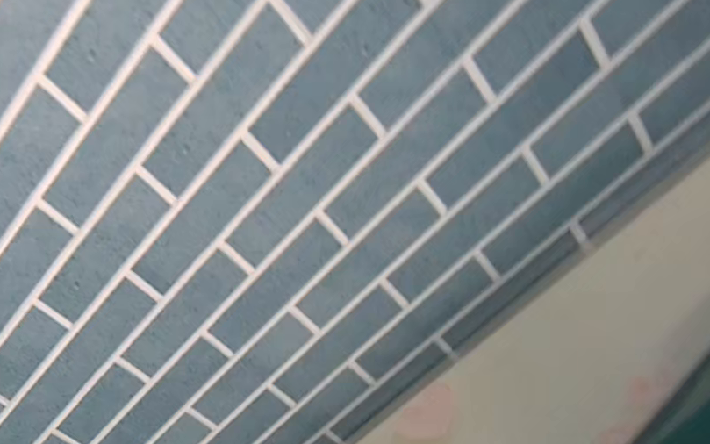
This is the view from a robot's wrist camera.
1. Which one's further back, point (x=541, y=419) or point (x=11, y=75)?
Point (x=541, y=419).
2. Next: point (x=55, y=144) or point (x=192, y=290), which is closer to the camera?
Point (x=55, y=144).
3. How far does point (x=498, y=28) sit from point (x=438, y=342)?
Approximately 218 millimeters.
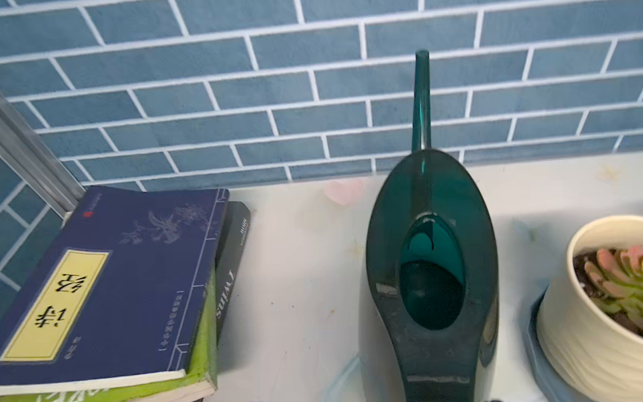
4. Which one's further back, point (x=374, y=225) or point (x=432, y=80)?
Point (x=432, y=80).
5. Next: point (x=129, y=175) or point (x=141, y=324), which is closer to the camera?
Point (x=141, y=324).
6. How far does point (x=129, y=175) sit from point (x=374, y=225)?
Approximately 456 millimeters.
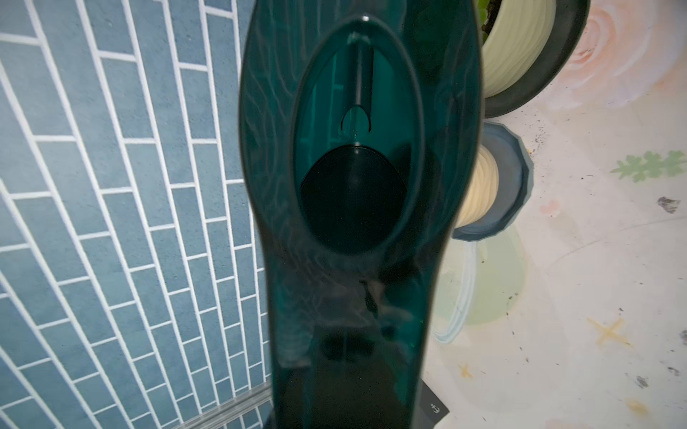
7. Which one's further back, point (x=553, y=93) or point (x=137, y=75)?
Point (x=137, y=75).
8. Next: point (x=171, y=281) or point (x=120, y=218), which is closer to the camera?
Point (x=120, y=218).
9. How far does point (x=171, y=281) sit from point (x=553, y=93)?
Approximately 579 millimeters.
